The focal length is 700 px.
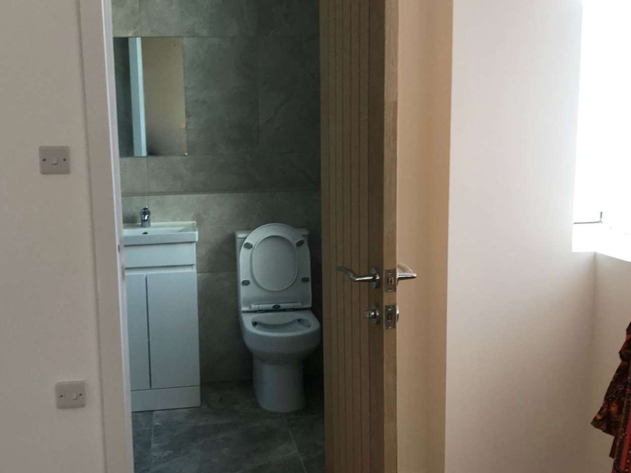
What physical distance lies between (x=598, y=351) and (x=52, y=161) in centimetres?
193

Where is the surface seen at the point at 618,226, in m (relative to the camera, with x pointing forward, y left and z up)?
(2.56, -1.10, 0.03)

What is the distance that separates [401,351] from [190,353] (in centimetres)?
146

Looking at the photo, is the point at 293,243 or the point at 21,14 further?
the point at 293,243

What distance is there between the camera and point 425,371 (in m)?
2.48

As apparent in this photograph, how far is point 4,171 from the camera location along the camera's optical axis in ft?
7.49

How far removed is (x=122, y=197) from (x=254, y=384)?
124 cm

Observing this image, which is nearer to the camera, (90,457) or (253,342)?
(90,457)

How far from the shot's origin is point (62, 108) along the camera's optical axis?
228 cm

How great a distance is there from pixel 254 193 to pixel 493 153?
1.81m

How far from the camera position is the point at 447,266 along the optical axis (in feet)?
7.54

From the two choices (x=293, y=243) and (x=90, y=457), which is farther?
(x=293, y=243)

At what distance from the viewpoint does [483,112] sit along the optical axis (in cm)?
226

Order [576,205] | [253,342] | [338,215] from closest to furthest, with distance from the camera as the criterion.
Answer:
[338,215] → [576,205] → [253,342]

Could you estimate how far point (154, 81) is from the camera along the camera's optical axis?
369 cm

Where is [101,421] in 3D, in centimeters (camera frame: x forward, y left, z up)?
(244, 76, -66)

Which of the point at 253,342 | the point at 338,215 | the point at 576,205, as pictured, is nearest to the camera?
the point at 338,215

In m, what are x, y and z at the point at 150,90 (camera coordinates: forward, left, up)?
(3.70, 0.88, 0.78)

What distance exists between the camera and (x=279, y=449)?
122 inches

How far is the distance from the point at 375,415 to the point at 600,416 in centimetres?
71

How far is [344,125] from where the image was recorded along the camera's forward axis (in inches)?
81.0

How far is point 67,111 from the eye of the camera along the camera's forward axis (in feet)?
7.50

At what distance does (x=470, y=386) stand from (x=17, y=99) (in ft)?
5.84
